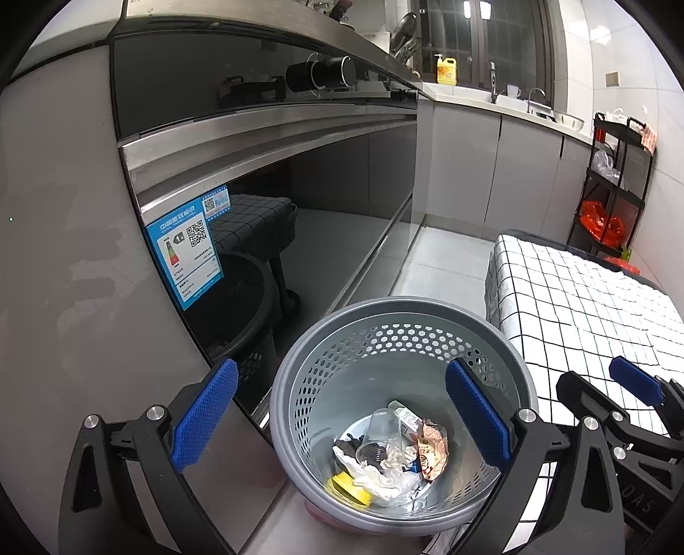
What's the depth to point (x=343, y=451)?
It's 0.335 meters away.
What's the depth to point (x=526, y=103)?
It's 1.079 meters away.
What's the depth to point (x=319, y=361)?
It's 0.301 meters away.
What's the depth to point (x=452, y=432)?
It's 0.341 meters away.
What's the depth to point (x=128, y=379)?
It's 0.122 meters away.
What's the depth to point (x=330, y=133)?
It's 0.290 meters away.
